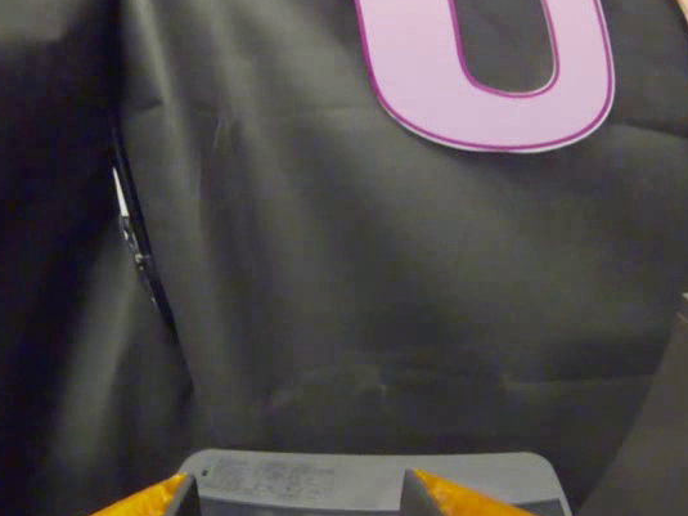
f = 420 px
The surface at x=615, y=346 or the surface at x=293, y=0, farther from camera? The surface at x=615, y=346.
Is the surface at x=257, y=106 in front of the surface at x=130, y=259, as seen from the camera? Yes.
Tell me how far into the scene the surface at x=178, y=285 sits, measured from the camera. 0.318 metres.
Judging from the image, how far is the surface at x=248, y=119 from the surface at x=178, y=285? 0.158 metres.
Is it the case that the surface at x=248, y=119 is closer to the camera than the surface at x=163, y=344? Yes.
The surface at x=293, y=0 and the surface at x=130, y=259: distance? 0.270 metres.
